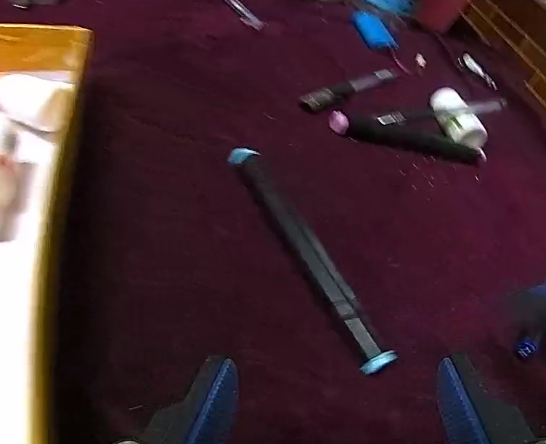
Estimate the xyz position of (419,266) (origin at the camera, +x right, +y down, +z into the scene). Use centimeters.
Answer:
(8.9, 2.7, 26.2)

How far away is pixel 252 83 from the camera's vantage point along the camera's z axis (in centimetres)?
33.7

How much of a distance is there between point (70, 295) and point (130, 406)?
2.22 inches

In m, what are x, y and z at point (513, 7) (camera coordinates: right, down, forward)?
(0.677, -0.647, 1.070)

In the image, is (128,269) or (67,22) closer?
(128,269)

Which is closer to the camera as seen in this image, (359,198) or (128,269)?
(128,269)

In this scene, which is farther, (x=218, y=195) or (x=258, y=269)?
(x=218, y=195)

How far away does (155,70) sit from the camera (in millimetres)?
311

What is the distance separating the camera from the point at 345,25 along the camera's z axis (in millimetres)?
476

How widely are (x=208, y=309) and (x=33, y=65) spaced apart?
0.200 m

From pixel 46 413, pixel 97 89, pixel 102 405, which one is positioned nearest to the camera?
pixel 46 413

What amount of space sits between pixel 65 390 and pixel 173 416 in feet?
0.313

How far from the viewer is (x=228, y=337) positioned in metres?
0.195

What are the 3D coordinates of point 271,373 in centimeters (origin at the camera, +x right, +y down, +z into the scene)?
(-0.2, 6.6, 18.9)

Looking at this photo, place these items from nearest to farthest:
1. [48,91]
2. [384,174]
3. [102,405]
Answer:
[102,405]
[48,91]
[384,174]

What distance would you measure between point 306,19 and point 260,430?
0.420 m

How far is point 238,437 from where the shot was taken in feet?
0.543

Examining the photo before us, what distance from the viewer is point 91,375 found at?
0.164 metres

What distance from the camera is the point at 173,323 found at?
0.191 metres

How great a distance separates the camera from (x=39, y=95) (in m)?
0.218

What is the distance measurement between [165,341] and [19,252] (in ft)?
0.267

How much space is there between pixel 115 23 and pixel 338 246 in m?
0.269

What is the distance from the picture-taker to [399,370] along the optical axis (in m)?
0.209
